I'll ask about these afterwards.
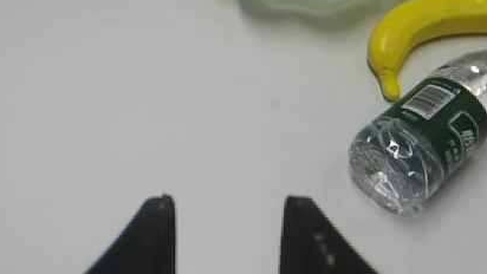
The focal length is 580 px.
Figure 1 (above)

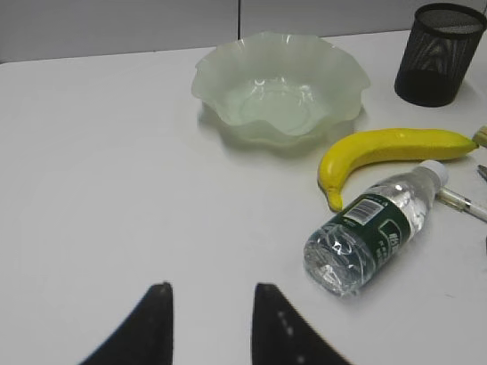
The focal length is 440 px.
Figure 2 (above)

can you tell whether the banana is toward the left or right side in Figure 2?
right
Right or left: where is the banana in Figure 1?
right
